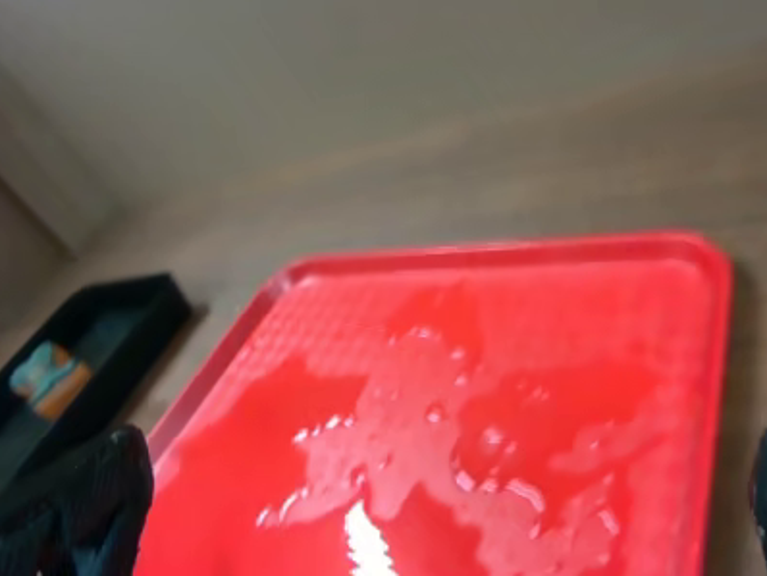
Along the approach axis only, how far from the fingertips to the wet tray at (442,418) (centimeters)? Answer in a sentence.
Along the gripper's pointing direction, the wet tray at (442,418) lies ahead of the fingertips by 22.7 cm.

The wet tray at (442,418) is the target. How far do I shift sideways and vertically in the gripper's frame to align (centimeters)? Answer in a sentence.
Move the gripper 0.7 cm to the left and 19.4 cm down.

